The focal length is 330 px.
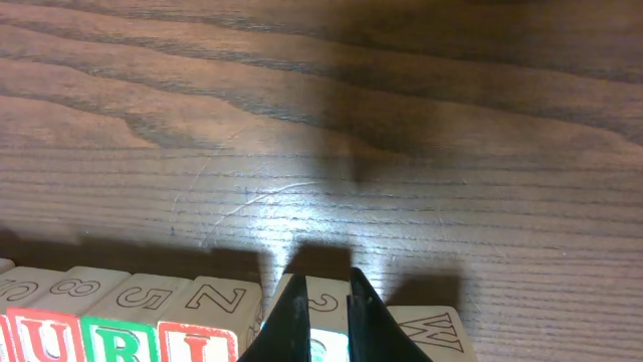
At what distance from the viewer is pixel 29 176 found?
14.1cm

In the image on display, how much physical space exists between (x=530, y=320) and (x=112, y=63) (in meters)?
0.19

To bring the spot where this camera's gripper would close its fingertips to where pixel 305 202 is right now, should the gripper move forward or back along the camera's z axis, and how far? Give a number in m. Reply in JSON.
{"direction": "forward", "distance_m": 0.033}

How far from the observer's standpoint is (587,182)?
0.11m

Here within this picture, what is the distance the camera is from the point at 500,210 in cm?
11.9

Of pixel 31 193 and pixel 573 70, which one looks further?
pixel 31 193

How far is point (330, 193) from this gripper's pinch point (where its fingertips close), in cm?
4.3

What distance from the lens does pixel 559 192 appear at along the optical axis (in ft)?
0.38

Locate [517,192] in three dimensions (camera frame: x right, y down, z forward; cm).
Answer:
(7.2, 0.5, 11.7)

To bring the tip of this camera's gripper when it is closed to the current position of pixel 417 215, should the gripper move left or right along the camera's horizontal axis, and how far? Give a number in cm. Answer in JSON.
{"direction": "right", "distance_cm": 3.8}

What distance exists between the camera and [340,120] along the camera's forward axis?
0.12 metres

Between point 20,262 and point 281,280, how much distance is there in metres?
0.13

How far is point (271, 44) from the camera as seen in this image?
0.377 ft

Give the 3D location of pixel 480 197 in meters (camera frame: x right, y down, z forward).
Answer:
(0.059, 0.007, 0.119)

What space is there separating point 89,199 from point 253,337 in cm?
9.2

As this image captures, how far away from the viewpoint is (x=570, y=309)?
0.12 meters

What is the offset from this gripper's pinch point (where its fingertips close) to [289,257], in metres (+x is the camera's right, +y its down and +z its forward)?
(-0.012, -0.003, 0.040)

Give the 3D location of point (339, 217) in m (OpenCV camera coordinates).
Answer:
(0.008, 0.015, 0.128)

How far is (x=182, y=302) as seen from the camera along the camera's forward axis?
0.407 feet

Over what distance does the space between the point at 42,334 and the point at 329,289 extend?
109mm

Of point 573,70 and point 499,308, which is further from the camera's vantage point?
point 499,308

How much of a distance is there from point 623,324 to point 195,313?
161mm

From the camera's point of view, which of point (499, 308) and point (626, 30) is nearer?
point (626, 30)

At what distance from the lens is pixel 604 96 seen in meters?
0.11
